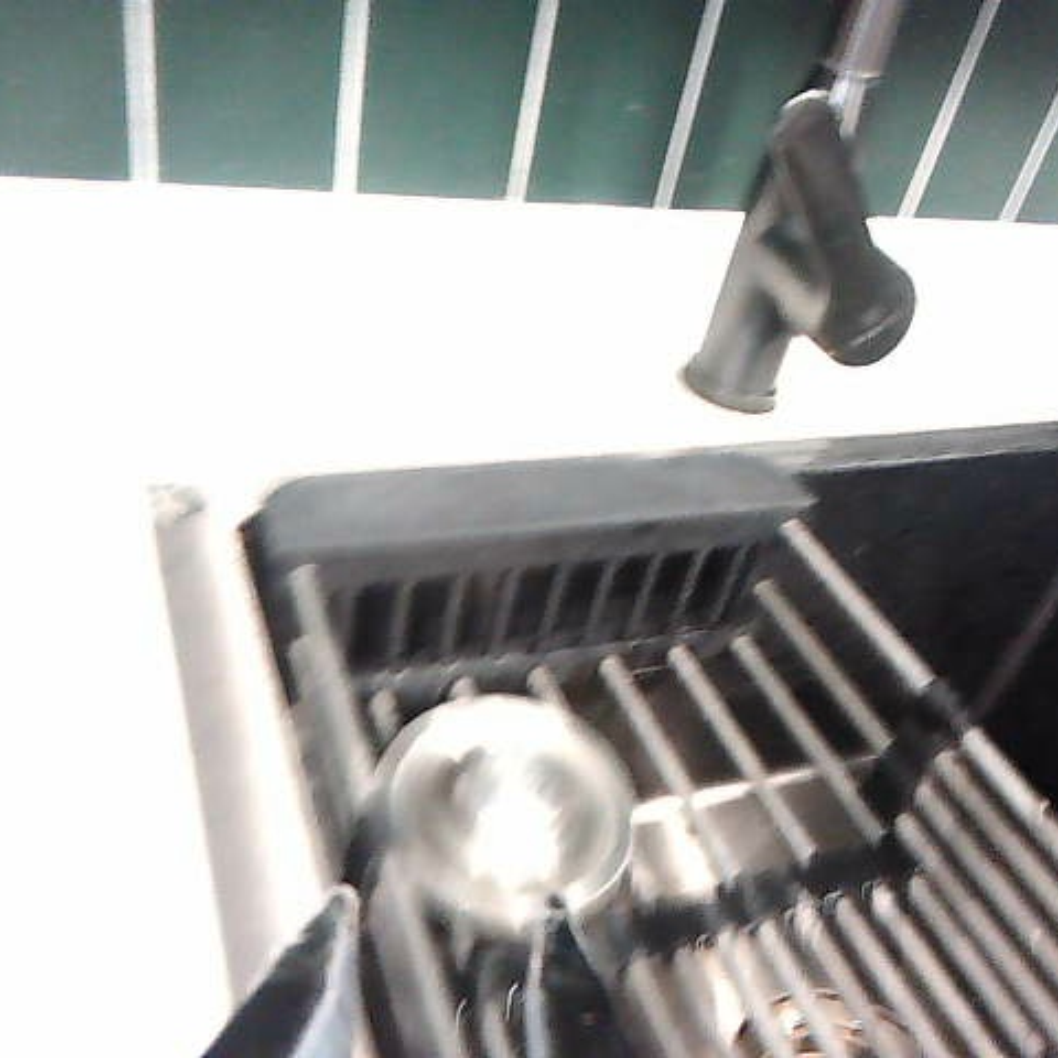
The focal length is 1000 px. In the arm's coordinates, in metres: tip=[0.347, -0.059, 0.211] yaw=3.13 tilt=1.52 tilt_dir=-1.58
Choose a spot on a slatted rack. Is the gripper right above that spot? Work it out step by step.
Slatted rack: pixel (746, 750)
Spot straight below the gripper: below the image
Error right in the image ≈ 0.104 m
Error up in the image ≈ 0.217 m
Image right, in the arm's axes = (cos(yaw), sin(yaw)) = (cos(3.13), sin(3.13)) = (-1.000, 0.012)
Image up, in the arm's axes = (-sin(yaw), cos(yaw)) = (-0.012, -1.000)
Move = error right × image right + error up × image up = 0.104 × (-1.000, 0.012) + 0.217 × (-0.012, -1.000) = (-0.107, -0.216) m
New position = tip + move = (0.347, -0.059) + (-0.107, -0.216) = (0.240, -0.275) m
Length of the move = √((-0.107)² + (-0.216)²) = 0.241 m
Lined up (within 0.02 m)? 0.241 ≥ 0.02, so no
